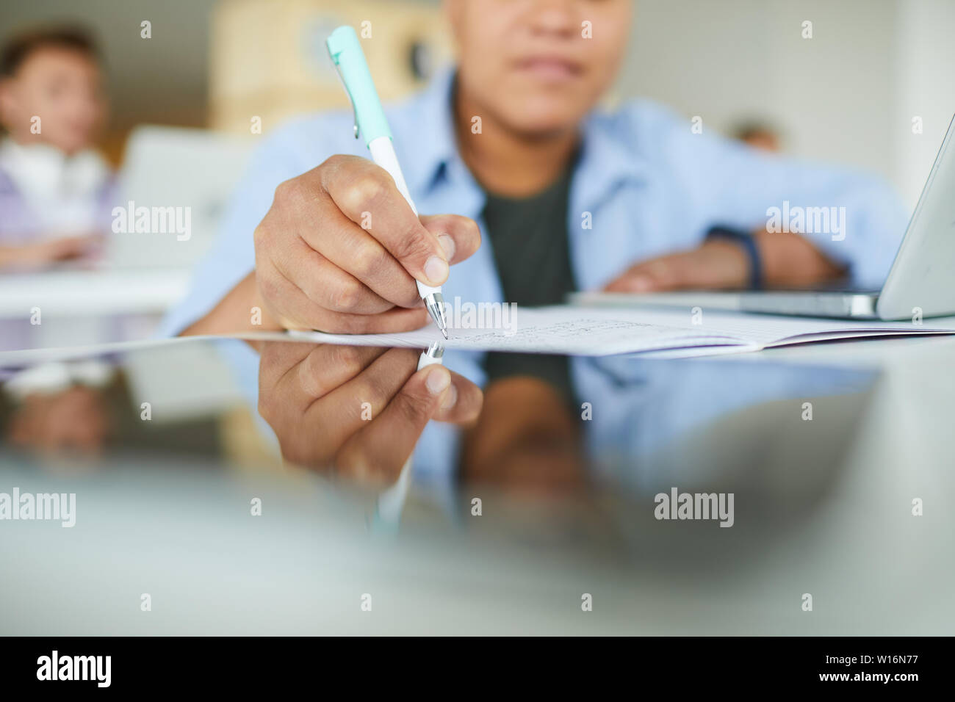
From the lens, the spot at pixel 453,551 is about 28.2 centimetres away.
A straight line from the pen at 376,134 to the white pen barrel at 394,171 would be 1.9 centimetres long.
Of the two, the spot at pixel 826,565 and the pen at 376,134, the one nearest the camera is the spot at pixel 826,565.
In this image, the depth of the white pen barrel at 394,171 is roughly 45.3 centimetres.
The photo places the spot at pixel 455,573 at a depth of 27.9 centimetres.
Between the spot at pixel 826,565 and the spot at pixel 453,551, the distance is 10.3 centimetres.
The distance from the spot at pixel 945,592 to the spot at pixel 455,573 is 13.5 centimetres.
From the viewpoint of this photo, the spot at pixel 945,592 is 27.9 centimetres away.
